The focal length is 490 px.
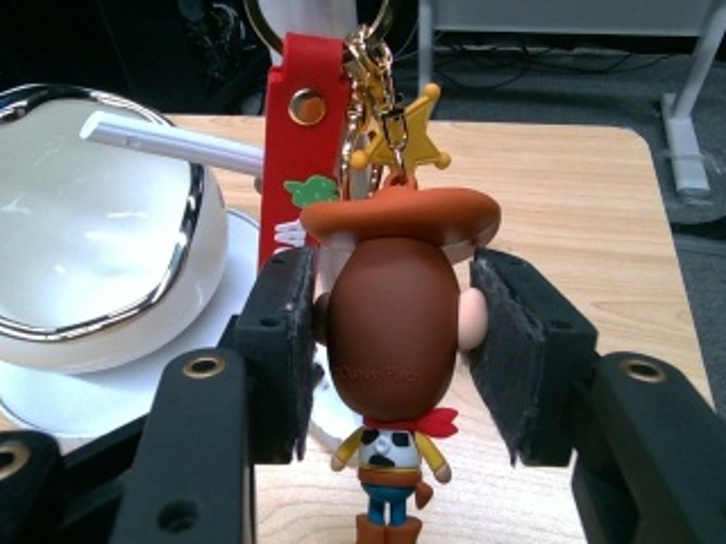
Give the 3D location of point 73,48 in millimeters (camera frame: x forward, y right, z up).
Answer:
(1395, -837, 647)

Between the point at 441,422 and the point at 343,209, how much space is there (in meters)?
0.038

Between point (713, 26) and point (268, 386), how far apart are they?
155.6 centimetres

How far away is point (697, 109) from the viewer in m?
1.470

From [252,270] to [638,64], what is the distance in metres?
1.856

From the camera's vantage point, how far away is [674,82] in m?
1.586

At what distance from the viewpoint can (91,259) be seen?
26.5 cm

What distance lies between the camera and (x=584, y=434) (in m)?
0.072

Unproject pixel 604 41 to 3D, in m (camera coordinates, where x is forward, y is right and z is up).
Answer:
(1.714, 0.835, 0.797)

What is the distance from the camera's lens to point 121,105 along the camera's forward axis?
0.226 m

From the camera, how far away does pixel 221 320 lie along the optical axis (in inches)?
10.21

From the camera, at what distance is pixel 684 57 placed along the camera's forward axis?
169.1cm

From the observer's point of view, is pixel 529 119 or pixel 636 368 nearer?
pixel 636 368

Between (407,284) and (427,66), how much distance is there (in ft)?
5.149

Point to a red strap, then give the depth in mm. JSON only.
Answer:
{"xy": [298, 146], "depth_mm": 112}

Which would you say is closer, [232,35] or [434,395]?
[434,395]

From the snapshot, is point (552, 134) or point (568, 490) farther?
point (552, 134)

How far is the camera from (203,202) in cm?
21.2

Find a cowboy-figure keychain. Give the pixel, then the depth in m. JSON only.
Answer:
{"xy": [393, 341], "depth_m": 0.076}
